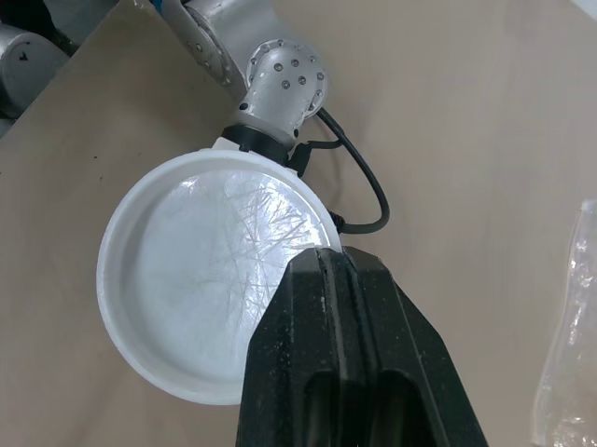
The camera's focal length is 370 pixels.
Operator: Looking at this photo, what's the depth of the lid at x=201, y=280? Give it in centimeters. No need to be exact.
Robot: 10 cm
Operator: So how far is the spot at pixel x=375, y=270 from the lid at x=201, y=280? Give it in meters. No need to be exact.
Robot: 0.05 m
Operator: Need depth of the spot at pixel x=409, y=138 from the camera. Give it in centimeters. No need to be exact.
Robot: 34 cm
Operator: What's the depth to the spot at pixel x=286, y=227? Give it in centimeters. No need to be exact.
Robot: 11 cm
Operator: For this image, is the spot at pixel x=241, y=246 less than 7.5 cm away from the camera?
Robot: No
